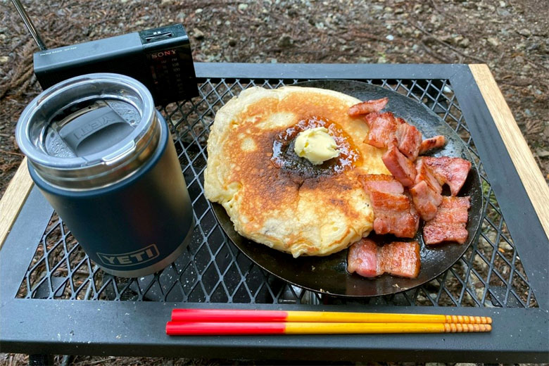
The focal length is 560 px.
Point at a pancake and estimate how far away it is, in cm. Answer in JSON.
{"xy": [288, 178], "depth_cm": 43.5}
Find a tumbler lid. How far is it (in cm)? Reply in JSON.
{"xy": [89, 129], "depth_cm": 34.1}
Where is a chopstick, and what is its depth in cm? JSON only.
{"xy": [315, 323], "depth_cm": 39.2}
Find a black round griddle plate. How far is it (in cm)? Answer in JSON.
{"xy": [336, 264], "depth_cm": 41.1}
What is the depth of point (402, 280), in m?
0.397
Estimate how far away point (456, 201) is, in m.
0.432
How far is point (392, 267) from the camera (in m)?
0.398
